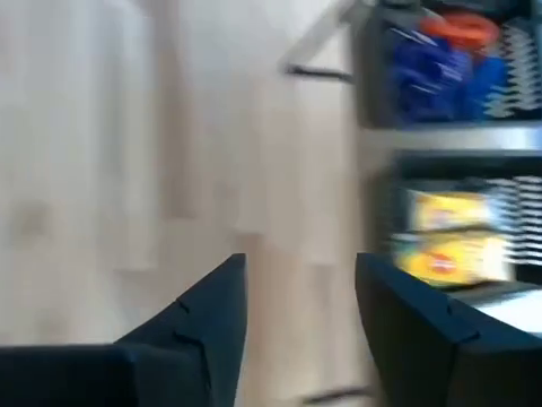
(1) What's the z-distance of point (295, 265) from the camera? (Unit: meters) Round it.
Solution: 0.43 m
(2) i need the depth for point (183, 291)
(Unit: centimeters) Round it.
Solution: 39 cm
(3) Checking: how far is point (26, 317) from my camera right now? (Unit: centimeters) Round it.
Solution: 34 cm
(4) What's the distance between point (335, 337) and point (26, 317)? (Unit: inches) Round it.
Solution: 13 in
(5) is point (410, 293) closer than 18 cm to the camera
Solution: Yes
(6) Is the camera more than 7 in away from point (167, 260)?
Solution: Yes
